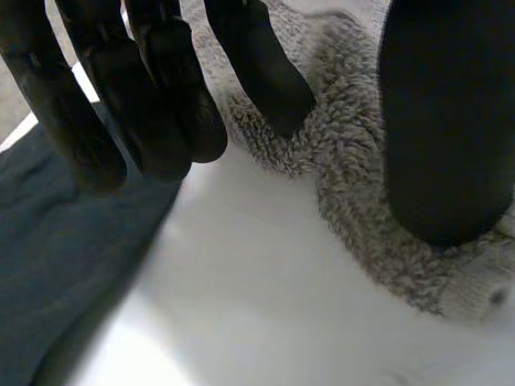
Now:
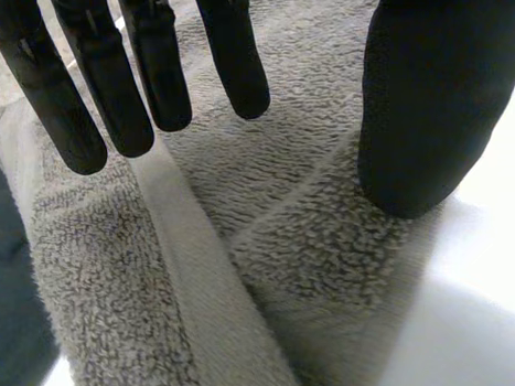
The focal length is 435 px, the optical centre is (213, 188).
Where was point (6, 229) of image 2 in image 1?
[66, 176]
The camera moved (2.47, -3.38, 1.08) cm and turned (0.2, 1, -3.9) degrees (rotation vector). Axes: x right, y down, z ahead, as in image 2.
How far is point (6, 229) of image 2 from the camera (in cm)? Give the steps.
Match in image 1: (66, 176)
Lens distortion: small
With the camera's turn undone = (66, 176) rotated by (-0.2, -1, 3.9) degrees = (59, 167)
Shift in y = 167 − 229 = -62 px
Pixels from centre = 167 − 188 = -21 px
Depth = (focal length × move down − pixels from centre × move ahead) ÷ shift = (435 × (-3.38) − (-21) × 1.08) ÷ (-62) = (-1470.3 − (-22.68)) ÷ (-62) = -1447.62 ÷ (-62) = 23.3 cm
